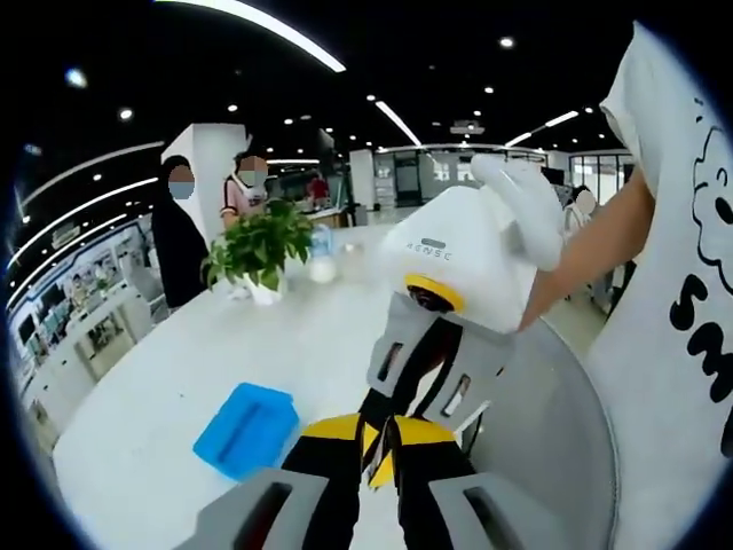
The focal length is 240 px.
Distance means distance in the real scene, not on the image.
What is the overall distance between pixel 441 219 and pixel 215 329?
79.4cm

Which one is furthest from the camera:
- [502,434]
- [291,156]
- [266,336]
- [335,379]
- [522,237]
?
[291,156]

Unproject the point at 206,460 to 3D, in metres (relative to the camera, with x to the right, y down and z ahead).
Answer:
(-0.252, 0.236, 0.223)

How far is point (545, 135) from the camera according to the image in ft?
11.342

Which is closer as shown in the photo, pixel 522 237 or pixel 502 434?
pixel 522 237

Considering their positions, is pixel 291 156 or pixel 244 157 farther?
pixel 291 156

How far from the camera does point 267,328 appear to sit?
0.624m

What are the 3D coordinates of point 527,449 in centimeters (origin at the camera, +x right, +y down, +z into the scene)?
(21.1, 21.8, 24.9)

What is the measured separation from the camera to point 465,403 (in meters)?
0.118

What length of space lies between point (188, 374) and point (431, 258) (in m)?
0.669

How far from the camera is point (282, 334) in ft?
1.950

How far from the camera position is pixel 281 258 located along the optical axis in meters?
0.690

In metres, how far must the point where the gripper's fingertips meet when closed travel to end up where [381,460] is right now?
0.043

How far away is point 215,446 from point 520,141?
6380mm

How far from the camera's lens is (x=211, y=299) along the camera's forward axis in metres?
0.868

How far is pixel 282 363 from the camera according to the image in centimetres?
49.0

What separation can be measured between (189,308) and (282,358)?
27.40 inches

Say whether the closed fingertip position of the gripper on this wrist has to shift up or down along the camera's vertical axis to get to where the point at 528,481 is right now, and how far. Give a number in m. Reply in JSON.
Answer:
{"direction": "down", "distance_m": 0.186}

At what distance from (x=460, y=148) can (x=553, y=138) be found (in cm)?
231.1

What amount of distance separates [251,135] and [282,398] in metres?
4.217

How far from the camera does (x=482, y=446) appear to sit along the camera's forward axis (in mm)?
277

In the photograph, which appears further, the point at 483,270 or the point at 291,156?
the point at 291,156

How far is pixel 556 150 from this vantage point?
3.744 m

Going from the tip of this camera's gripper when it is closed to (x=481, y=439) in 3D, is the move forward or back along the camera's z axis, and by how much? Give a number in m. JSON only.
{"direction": "forward", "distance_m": 0.173}

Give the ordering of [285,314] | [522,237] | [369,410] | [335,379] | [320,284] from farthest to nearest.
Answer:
[320,284] → [285,314] → [335,379] → [369,410] → [522,237]

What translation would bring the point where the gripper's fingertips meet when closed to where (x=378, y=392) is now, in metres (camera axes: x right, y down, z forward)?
(-0.005, 0.001, 0.029)

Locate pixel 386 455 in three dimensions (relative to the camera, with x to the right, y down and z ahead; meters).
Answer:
(0.004, 0.096, 0.125)
